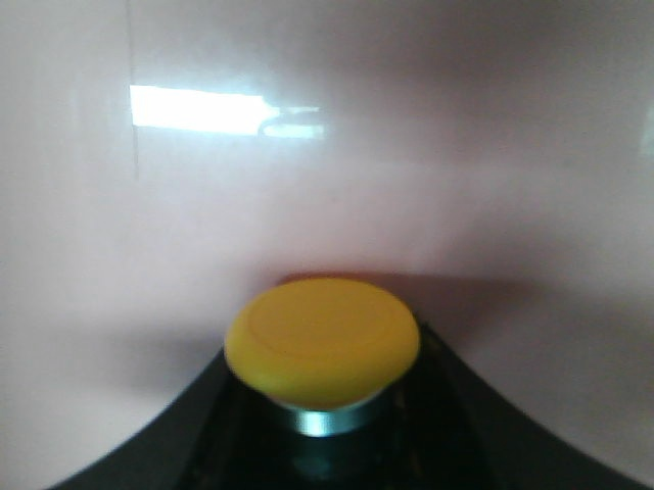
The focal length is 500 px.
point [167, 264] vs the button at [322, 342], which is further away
point [167, 264]
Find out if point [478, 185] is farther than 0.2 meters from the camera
no
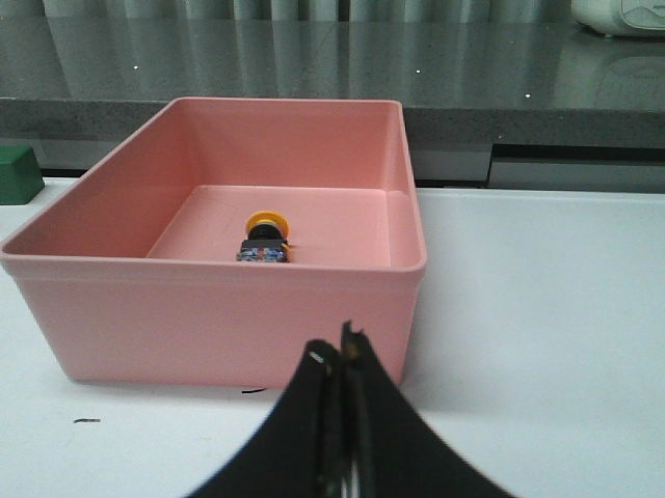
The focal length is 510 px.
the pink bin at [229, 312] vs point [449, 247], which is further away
point [449, 247]
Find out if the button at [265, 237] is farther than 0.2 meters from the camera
yes
